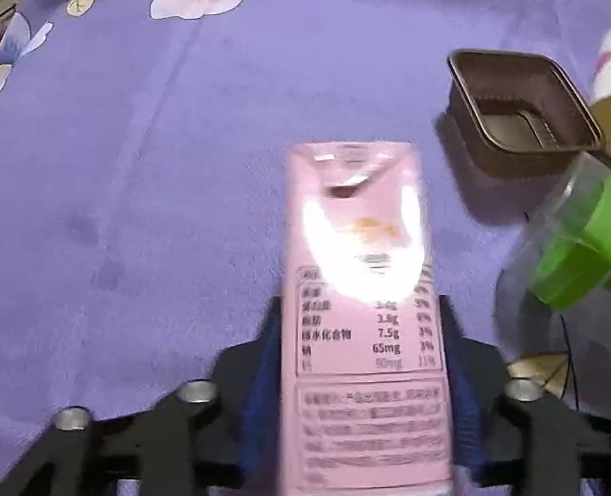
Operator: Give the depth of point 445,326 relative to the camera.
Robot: ~103 mm
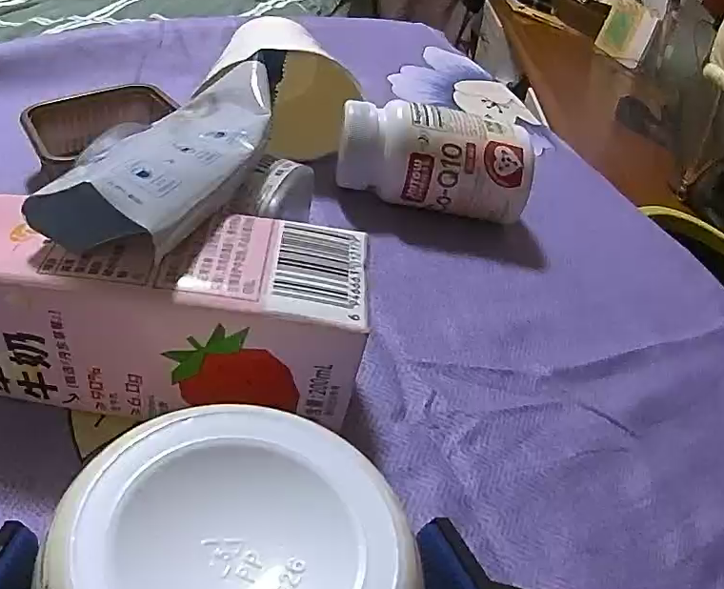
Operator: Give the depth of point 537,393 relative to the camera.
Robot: ~198 mm
